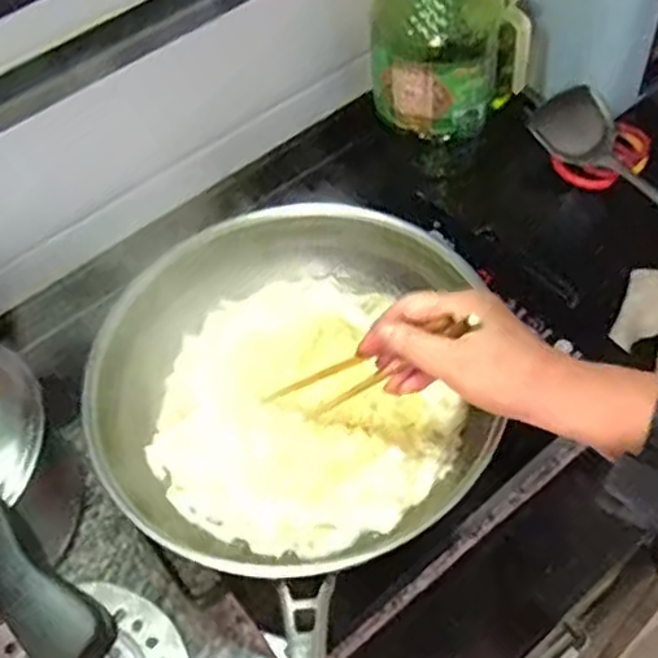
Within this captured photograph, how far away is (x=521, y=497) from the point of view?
2.271 feet

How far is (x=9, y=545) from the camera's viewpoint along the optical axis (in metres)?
0.542

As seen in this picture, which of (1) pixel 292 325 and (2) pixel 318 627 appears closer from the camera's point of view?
(2) pixel 318 627

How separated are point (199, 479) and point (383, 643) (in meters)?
0.208

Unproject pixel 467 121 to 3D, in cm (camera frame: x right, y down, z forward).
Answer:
(15.7, -23.4, 88.4)

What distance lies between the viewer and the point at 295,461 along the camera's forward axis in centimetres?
62.4

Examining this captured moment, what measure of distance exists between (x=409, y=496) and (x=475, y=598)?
0.497ft

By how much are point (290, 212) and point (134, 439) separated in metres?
0.235

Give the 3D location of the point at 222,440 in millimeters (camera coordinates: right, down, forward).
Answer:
(-87, 91, 645)

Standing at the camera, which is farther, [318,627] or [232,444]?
[232,444]

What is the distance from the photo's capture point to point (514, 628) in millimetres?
687

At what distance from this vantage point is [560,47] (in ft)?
3.126

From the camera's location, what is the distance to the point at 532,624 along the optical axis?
0.690 meters

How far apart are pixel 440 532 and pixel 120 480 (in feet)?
0.909

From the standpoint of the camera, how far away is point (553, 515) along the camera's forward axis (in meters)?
0.696

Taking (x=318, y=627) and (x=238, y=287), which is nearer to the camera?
(x=318, y=627)

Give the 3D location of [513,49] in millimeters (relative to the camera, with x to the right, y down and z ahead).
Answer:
(213, -322, 903)

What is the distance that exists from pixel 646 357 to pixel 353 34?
51.8 centimetres

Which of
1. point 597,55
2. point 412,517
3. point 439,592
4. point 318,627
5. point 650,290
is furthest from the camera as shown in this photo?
point 597,55

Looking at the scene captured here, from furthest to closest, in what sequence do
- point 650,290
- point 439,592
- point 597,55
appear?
point 597,55 → point 650,290 → point 439,592

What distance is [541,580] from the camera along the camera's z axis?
695 mm

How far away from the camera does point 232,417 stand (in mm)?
654

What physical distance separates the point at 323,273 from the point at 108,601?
13.50 inches
